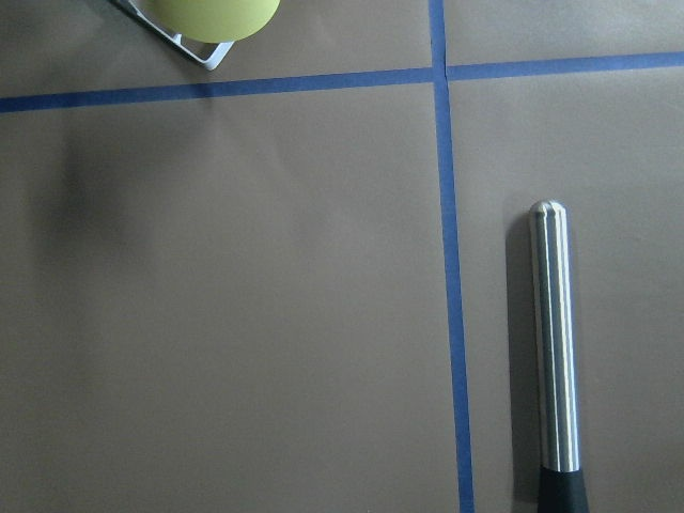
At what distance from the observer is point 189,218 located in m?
0.334

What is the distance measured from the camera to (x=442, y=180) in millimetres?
334

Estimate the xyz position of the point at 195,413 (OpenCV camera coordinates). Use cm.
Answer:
(-10.0, 10.4, 33.6)

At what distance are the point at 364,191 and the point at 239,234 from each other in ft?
0.291

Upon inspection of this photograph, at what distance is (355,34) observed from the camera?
33.2 centimetres

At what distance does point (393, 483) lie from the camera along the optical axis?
337mm

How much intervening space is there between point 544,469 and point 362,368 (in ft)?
0.447

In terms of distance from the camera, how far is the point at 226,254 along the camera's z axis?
33.4cm

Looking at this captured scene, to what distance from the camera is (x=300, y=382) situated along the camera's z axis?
13.23 inches

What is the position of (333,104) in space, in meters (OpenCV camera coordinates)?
(-0.006, -0.104, 0.333)

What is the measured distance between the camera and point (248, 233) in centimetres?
33.4

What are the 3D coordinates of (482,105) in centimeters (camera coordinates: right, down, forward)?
(9.4, -10.3, 33.3)

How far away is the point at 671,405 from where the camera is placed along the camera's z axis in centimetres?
33.6

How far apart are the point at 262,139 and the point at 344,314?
130 millimetres

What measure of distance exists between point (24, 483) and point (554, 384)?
14.25 inches

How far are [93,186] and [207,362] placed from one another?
141 millimetres

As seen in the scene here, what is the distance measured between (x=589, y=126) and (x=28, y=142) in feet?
1.236

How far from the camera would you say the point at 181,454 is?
0.337 m
